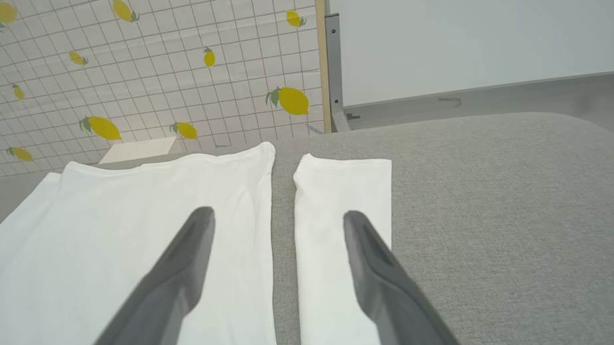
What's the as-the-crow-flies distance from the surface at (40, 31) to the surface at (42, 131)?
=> The distance is about 32.9 centimeters.
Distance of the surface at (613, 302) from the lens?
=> 23.4 centimeters, roughly.
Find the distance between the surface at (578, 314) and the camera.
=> 22.9 centimeters, roughly.
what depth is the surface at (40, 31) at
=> The camera is 78.8 centimeters from the surface at (40, 31).
